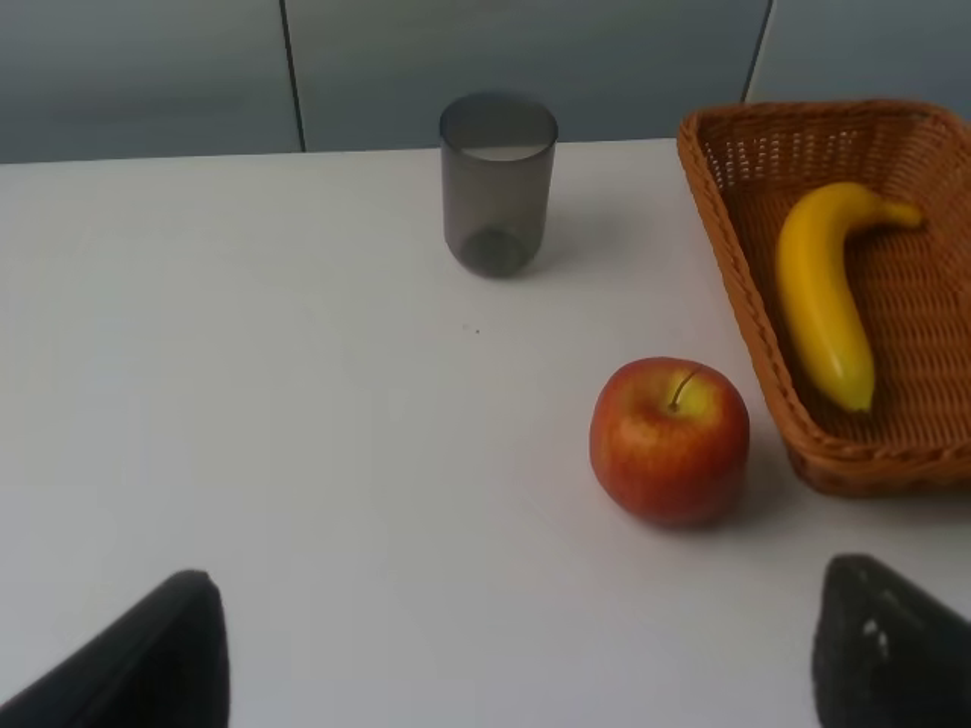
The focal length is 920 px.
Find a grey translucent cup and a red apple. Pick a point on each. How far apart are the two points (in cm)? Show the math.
Grey translucent cup: pixel (496, 135), depth ≈ 55.8 cm
Red apple: pixel (669, 428), depth ≈ 43.5 cm
Offset across the image ≈ 18.8 cm
Depth offset = 55.8 - 43.5 = 12.3 cm
Total distance = √(offset across the image² + depth offset²) = √(18.8² + 12.3²) = 22.5 cm
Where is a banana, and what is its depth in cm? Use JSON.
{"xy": [821, 311], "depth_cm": 52.0}
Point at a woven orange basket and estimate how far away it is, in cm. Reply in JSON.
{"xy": [753, 158], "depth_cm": 63.0}
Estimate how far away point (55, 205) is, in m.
0.615
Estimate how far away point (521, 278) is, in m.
0.597
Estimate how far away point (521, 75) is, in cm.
72.0
